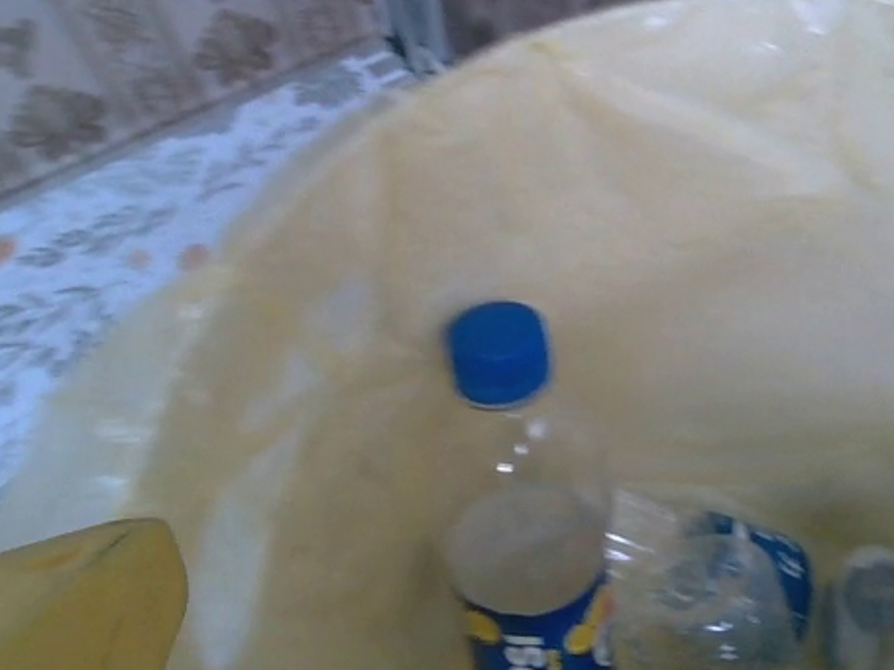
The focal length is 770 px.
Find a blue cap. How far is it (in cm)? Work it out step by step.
Location: (498, 340)
Opposite edges: (489, 302), (510, 404)
Span in pixels = √((510 − 489)² + (404 − 302)²) = 104 px
True span ≈ 3.1 cm
Distance from the camera = focal length × true span / span in pixels = 770 × 3.1 / 104 = 23.0 cm
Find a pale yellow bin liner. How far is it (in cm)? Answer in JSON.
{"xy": [843, 242], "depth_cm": 25.1}
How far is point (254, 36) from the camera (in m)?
0.619
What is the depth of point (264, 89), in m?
0.624
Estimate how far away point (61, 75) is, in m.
0.549
